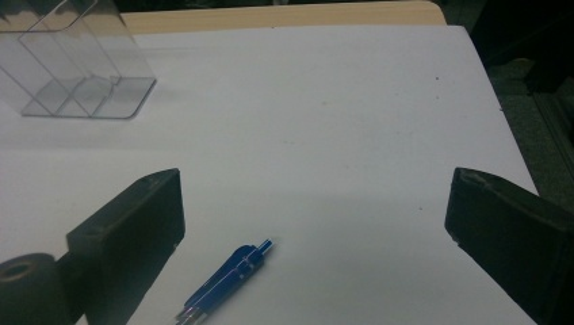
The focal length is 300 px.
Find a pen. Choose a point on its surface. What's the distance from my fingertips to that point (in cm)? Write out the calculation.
Where the fingertips would meet: pixel (309, 179), depth ≈ 11.2 cm
Pen: pixel (244, 262), depth ≈ 16.7 cm
Ahead = object depth − fingertip depth = 16.7 − 11.2 = 5.5 cm
Right of the fingertips ≈ -3.3 cm
Down from the fingertips ≈ 5.0 cm
Distance = √(ahead² + right² + down²) = √(5.5² + (-3.3)² + 5.0²) = 8.1 cm
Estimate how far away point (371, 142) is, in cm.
22.0
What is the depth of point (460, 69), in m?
0.257
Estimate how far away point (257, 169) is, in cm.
21.7
